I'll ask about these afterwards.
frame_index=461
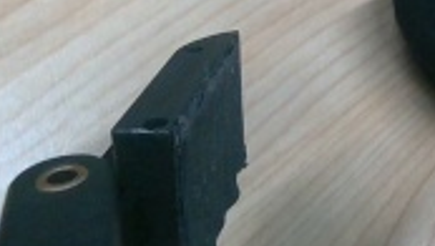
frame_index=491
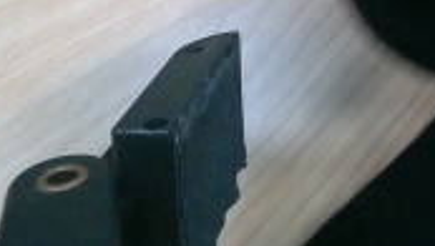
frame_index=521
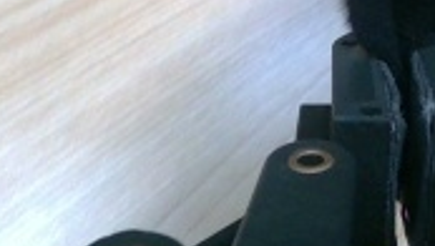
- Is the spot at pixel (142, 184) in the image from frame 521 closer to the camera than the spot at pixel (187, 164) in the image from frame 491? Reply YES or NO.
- NO.
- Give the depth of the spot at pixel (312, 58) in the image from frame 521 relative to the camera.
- 188 mm.
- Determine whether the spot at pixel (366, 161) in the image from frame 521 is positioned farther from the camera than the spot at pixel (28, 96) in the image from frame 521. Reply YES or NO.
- NO.
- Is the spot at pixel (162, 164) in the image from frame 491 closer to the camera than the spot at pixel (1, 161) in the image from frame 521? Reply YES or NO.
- YES.
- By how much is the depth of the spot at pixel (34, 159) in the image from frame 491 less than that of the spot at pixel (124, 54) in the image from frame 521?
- 31 mm.
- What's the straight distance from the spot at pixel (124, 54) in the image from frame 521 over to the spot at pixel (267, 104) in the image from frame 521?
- 51 mm.
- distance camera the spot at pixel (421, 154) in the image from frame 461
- 135 mm.
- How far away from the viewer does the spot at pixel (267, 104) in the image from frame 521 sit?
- 182 mm.
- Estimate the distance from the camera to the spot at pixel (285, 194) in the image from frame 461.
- 128 mm.
